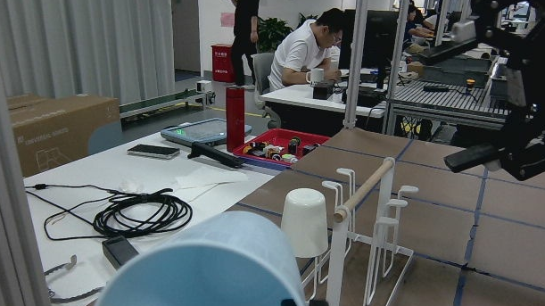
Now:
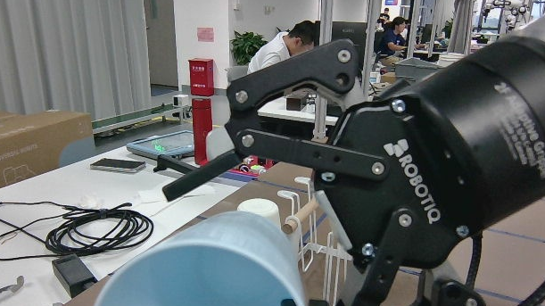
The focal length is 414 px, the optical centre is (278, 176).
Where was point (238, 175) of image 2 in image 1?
[271, 163]
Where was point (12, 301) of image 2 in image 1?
[67, 278]
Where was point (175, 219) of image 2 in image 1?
[212, 205]
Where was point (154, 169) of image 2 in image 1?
[188, 156]
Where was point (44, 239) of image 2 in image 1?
[91, 221]
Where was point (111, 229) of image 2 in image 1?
[153, 213]
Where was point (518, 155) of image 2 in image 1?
moved
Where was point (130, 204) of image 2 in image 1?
[170, 190]
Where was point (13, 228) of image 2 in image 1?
[61, 210]
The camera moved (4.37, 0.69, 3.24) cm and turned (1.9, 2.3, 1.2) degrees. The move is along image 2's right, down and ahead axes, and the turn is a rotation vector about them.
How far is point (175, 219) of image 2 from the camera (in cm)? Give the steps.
Same point in image 1: (212, 205)
Lens distortion: small
Corrected for the turn = (212, 205) rotated by (-1.9, -2.3, -1.2) degrees = (195, 221)
Shift in x = 195 - 175 = 20 px
Pixels from centre = 195 - 278 = -83 px
Depth = (focal length * move right - pixels from centre * move ahead) / shift = (414 * 4.37 - (-83) * 3.24) / 20 = (1809.18 - (-268.92)) / 20 = 2078.1 / 20 = 103.9 cm
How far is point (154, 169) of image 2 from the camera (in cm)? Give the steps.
Same point in image 1: (188, 156)
Lens distortion: small
Corrected for the turn = (188, 156) rotated by (-1.9, -2.3, -1.2) degrees = (170, 172)
Shift in x = 170 - 154 = 16 px
Pixels from centre = 170 - 278 = -108 px
Depth = (focal length * move right - pixels from centre * move ahead) / shift = (414 * 4.37 - (-108) * 3.24) / 16 = (1809.18 - (-349.92)) / 16 = 2159.1 / 16 = 134.9 cm
